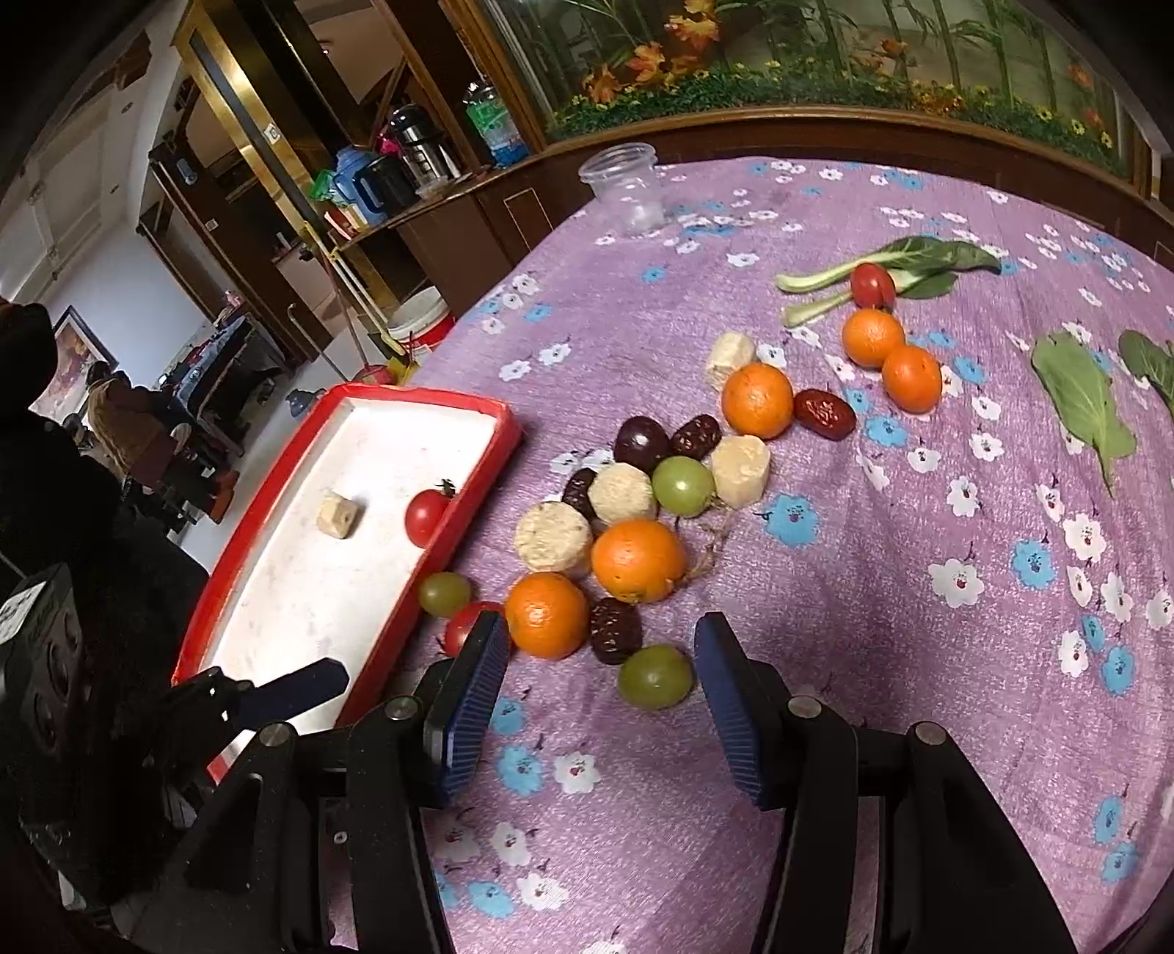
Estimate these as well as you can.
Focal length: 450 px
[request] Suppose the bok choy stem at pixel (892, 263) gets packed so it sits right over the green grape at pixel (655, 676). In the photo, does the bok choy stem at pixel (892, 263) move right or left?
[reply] Left
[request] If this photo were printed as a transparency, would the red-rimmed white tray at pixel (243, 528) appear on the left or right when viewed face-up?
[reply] Left
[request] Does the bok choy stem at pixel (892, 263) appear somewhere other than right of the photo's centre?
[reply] No
